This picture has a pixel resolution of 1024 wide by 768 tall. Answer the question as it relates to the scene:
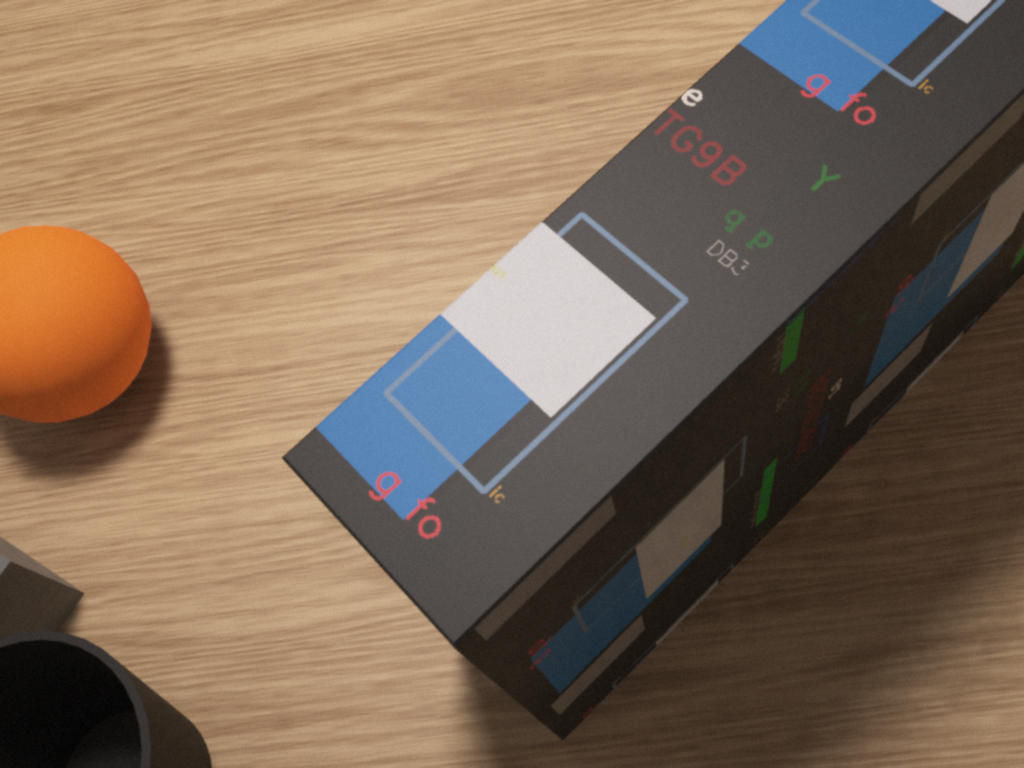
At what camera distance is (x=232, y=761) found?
1.430 feet

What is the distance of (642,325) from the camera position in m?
0.257

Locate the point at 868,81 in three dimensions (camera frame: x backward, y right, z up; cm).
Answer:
(-27.2, 8.6, 7.3)

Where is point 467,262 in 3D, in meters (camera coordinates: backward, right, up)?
(-0.505, -0.020, 0.054)

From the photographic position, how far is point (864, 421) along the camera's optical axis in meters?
0.422

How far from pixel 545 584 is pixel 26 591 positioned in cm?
27.0

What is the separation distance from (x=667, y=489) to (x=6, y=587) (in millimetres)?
278

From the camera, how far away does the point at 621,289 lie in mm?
261

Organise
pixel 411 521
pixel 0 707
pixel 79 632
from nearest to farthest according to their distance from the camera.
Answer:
1. pixel 411 521
2. pixel 0 707
3. pixel 79 632

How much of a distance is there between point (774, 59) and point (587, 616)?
0.152 meters

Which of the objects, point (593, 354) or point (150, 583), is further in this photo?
point (150, 583)

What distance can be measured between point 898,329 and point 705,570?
0.106 meters

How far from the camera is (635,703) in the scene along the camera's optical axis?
0.421m

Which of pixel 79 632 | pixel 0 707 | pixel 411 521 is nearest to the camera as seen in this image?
pixel 411 521

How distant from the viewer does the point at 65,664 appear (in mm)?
400

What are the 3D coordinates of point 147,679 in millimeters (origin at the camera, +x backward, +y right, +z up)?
(-454, -146, -118)

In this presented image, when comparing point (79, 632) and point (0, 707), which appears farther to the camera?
point (79, 632)

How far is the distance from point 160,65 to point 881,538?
0.414 m

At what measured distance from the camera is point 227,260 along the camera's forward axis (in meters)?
0.525

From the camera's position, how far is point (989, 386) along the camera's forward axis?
1.465ft

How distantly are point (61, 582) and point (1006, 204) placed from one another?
0.375 meters

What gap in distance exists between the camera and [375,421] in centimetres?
25.8

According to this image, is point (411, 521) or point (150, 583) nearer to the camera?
point (411, 521)
